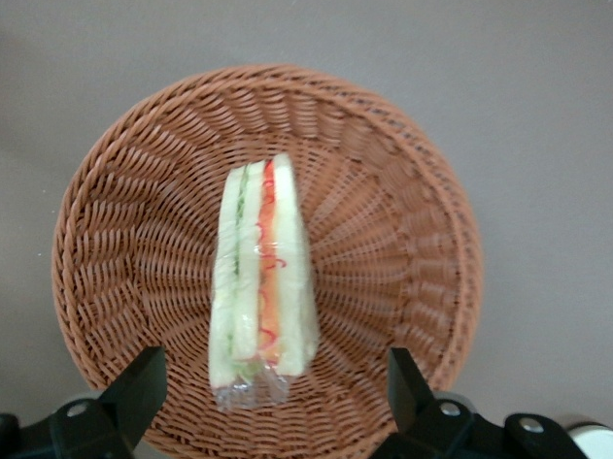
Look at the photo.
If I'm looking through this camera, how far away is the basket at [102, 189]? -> 257 millimeters.
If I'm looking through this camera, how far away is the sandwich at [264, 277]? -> 205 millimeters.
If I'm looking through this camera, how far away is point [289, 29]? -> 283 millimeters.
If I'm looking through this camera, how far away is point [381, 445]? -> 83 millimeters.
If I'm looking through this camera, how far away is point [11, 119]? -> 294 millimeters.
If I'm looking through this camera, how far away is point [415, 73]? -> 287 millimeters.
